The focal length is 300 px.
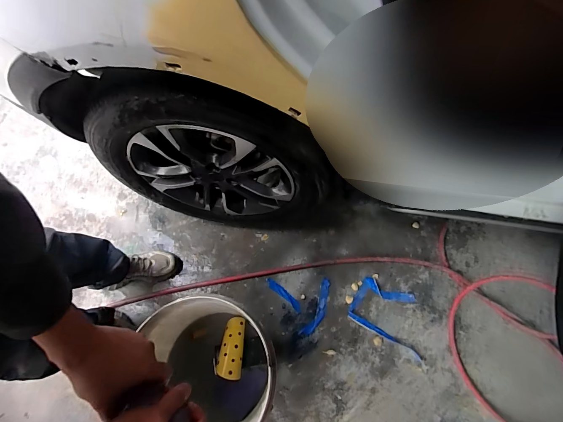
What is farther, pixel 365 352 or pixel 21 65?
pixel 365 352

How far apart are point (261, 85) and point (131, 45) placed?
170 mm

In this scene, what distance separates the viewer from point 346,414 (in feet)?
2.737

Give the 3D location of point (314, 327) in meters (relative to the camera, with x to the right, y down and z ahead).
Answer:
(0.101, 0.362, 0.929)

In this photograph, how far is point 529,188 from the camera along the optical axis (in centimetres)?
73.8

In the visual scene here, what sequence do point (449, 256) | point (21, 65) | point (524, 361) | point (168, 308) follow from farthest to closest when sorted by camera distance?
point (449, 256), point (524, 361), point (168, 308), point (21, 65)

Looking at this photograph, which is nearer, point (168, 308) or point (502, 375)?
point (168, 308)

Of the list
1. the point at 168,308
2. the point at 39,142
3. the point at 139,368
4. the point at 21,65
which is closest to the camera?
the point at 139,368

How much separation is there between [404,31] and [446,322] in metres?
0.915

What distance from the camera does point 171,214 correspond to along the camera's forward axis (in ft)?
3.546

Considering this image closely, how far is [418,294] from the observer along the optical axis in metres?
0.970

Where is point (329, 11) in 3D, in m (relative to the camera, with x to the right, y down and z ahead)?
(0.075, -0.308, 0.462)

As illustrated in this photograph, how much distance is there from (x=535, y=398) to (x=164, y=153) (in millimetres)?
1154

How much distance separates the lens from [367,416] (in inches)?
32.91

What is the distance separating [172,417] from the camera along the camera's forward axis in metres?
0.330

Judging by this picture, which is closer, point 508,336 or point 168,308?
point 168,308

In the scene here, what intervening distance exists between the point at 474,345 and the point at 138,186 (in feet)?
3.600

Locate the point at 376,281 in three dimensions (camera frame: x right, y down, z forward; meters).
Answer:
(0.312, 0.231, 0.977)

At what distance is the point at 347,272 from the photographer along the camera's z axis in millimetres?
990

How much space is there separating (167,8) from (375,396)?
1.002 m

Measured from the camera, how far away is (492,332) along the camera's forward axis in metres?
0.892

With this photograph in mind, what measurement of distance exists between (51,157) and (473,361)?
62.96 inches

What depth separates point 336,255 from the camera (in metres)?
1.012
